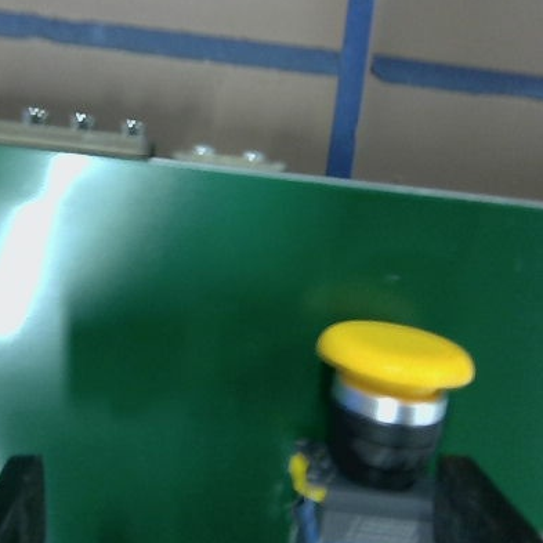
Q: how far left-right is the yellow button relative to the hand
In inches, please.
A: 1.5 to the right
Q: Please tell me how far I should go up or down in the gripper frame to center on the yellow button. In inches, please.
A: 0.9 up
